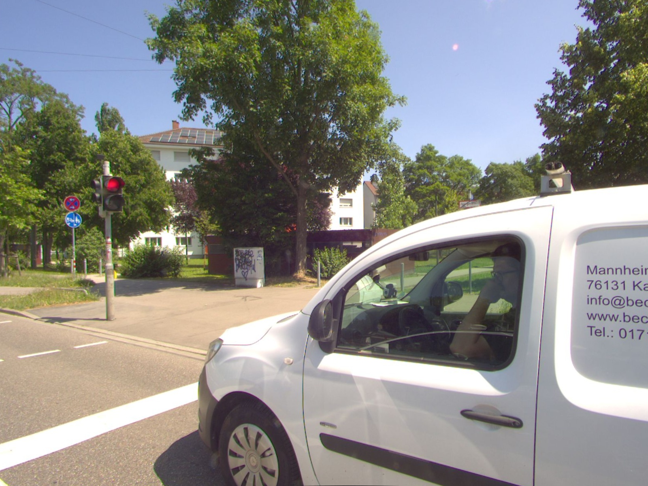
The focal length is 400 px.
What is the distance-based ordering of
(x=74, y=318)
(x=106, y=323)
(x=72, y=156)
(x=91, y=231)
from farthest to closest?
(x=72, y=156), (x=91, y=231), (x=74, y=318), (x=106, y=323)

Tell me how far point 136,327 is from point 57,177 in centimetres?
3233

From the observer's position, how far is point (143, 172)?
30385 millimetres

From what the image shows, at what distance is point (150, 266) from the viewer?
791 inches

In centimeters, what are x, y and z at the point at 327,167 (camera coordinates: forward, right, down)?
(1639, 16, -298)

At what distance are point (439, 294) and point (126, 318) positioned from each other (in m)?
7.93

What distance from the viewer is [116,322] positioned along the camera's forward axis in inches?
340

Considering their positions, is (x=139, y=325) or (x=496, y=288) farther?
(x=139, y=325)

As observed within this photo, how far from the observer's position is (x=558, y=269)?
149 centimetres

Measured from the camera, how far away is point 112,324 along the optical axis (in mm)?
8448

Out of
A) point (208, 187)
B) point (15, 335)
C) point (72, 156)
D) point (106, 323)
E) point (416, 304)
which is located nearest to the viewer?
point (416, 304)

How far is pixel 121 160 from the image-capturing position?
96.4ft

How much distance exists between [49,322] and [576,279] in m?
10.5

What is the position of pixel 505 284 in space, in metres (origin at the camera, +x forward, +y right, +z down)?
(1.79, 0.84, 0.19)

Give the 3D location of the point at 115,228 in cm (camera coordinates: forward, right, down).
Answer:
(2970, -1501, -102)

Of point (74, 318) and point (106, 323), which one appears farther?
point (74, 318)

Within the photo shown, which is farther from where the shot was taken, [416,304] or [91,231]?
[91,231]

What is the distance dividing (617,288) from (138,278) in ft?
69.6

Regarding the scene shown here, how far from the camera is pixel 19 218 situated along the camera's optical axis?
18.7 meters

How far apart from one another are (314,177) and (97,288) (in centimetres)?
879

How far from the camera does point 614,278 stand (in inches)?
54.4

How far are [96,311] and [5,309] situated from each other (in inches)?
109

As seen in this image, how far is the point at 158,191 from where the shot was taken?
3043 cm
